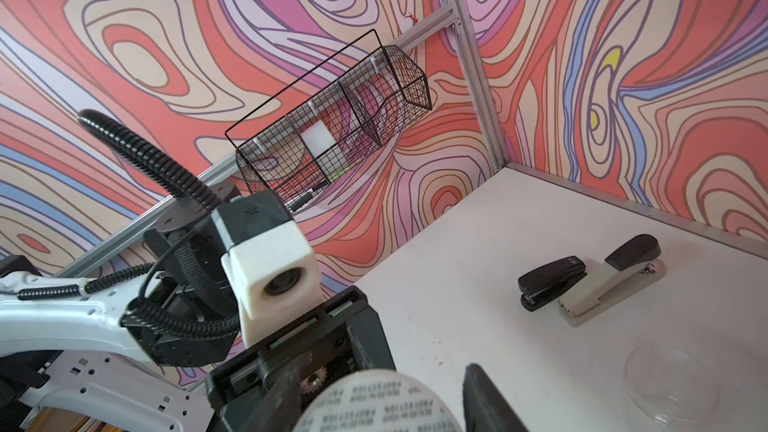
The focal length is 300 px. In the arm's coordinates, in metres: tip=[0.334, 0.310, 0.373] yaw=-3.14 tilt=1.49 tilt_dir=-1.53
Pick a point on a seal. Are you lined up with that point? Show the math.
Seal: pixel (372, 426)
Going straight down, the gripper lands at: (387, 382)
Gap right in the picture ≈ -0.002 m
Gap up in the picture ≈ -0.014 m
Picture right, in the arm's axes = (cos(yaw), sin(yaw)) = (cos(-3.14), sin(-3.14)) = (-1.000, -0.002)
Picture up, in the arm's axes = (-sin(yaw), cos(yaw)) = (0.002, -1.000)
Move = gap right · picture right + gap up · picture up = -0.002 · (-1.000, -0.002) + (-0.014) · (0.002, -1.000) = (0.002, 0.014) m
Goal = tip + move = (0.334, 0.310) + (0.002, 0.014) = (0.336, 0.324) m
Distance to move = √(0.002² + 0.014²) = 0.014 m
Lined up (within 0.02 m)? 0.014 < 0.02, so yes
